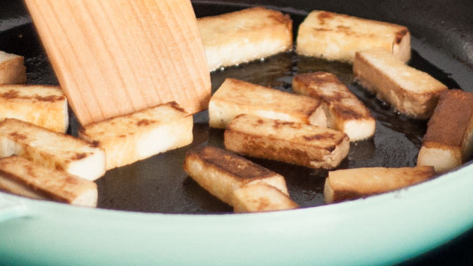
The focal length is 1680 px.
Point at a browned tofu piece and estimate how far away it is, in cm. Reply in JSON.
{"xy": [286, 141], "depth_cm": 59.8}
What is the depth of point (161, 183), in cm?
59.6
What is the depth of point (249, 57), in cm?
67.7
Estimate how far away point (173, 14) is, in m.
0.645
